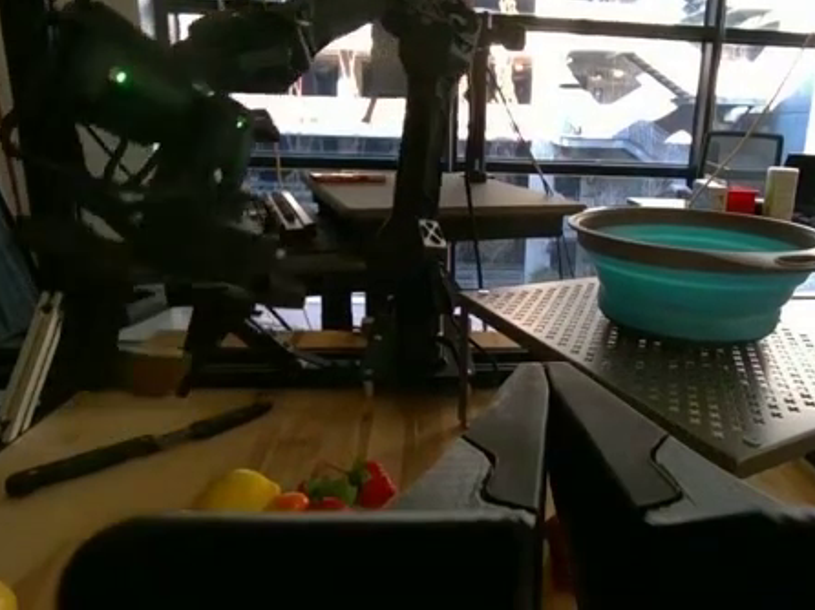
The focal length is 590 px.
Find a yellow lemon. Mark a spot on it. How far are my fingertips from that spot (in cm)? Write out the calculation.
Where the fingertips would meet: pixel (553, 380), depth ≈ 10.9 cm
Yellow lemon: pixel (242, 492), depth ≈ 41.2 cm
Forward = object depth − fingertip depth = 41.2 − 10.9 = 30.3 cm
Right of the fingertips ≈ -18.8 cm
Down from the fingertips ≈ 13.0 cm
Distance = √(forward² + right² + down²) = √(30.3² + (-18.8)² + 13.0²) = 38.0 cm
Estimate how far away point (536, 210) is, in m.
1.069
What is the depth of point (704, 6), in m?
3.303
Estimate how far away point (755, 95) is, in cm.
343.2
